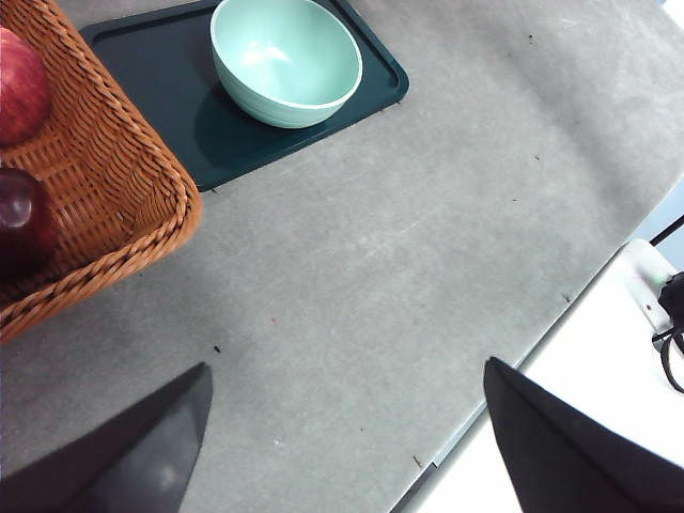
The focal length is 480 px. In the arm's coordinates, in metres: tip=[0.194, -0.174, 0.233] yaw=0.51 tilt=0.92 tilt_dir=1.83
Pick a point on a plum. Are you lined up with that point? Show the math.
Plum: at (21, 219)
Spot straight below the gripper: (245, 471)
Error right in the picture ≈ -0.136 m
Error up in the picture ≈ 0.109 m
Picture right, in the arm's axes = (cos(yaw), sin(yaw)) = (cos(0.51), sin(0.51)) = (0.873, 0.488)
Picture up, in the arm's axes = (-sin(yaw), cos(yaw)) = (-0.488, 0.873)
Move = error right * picture right + error up * picture up = -0.136 * (0.873, 0.488) + 0.109 * (-0.488, 0.873) = (-0.172, 0.029) m
Target = tip + move = (0.194, -0.174) + (-0.172, 0.029) = (0.022, -0.145) m
Distance to move = sqrt((-0.172)^2 + 0.029^2) = 0.174 m
Lined up (within 0.02 m)? 0.174 >= 0.02, so no
